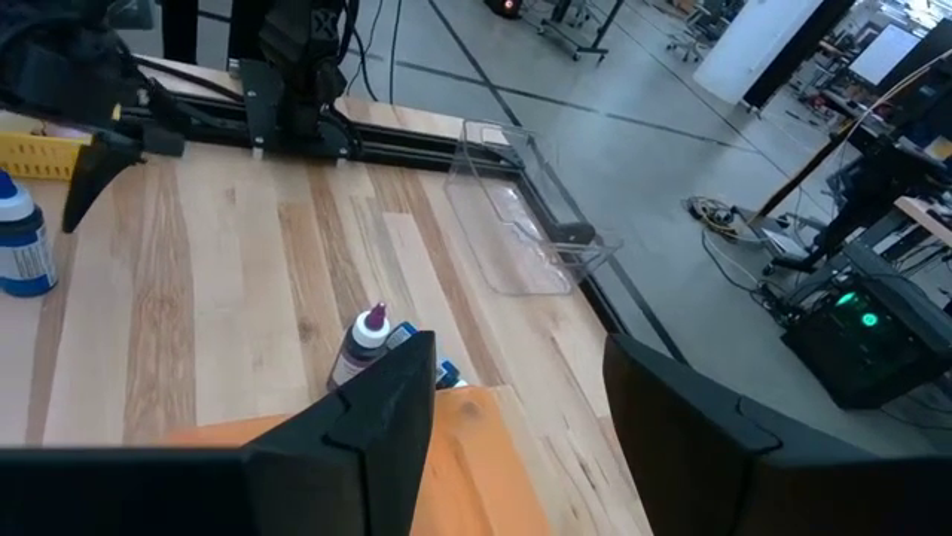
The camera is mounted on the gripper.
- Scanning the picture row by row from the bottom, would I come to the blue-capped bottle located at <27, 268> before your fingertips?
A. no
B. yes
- A
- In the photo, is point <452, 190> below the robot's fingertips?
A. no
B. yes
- A
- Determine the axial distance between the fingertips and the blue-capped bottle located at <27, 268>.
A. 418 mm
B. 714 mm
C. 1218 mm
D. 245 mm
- D
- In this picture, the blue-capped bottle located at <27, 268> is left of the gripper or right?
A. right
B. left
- B
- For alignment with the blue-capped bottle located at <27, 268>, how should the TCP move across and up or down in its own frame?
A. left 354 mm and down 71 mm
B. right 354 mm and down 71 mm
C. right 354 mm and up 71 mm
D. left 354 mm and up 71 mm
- A
